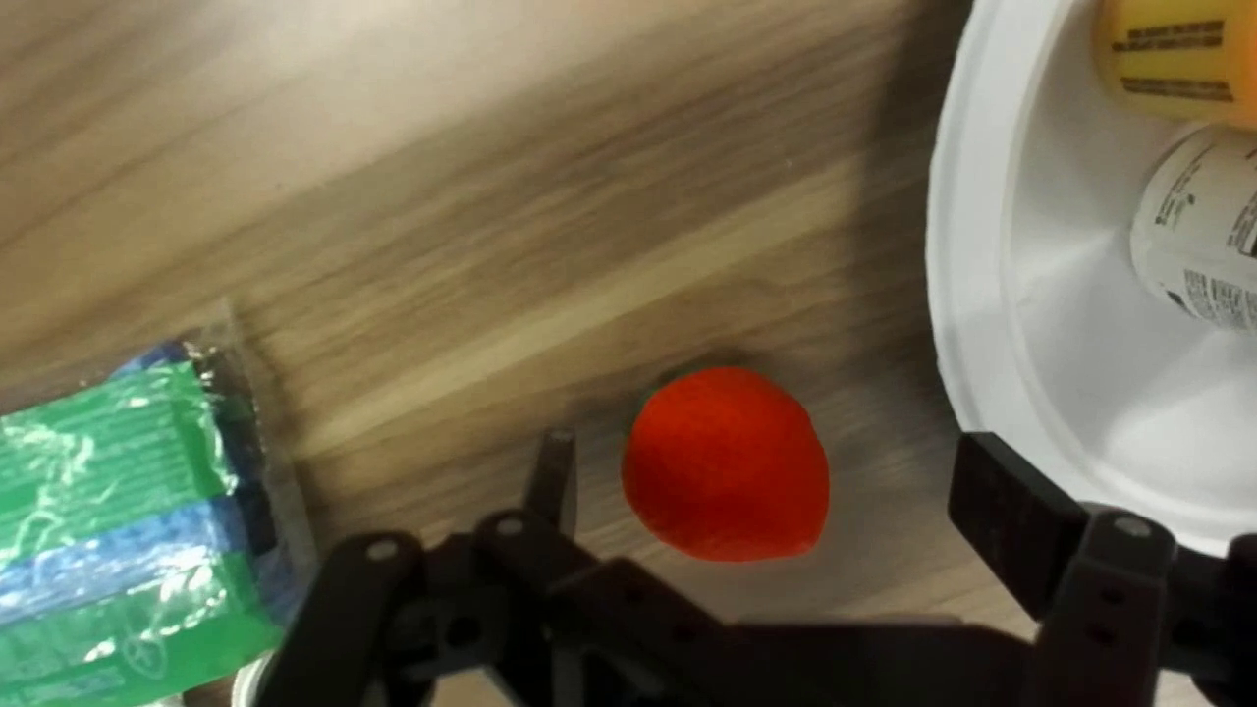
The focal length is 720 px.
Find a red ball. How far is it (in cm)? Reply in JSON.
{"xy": [726, 465], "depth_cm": 14.4}
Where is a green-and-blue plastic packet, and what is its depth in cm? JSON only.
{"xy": [128, 539], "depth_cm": 15.0}
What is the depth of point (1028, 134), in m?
0.158
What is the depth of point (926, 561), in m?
0.205
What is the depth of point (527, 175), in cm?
15.8
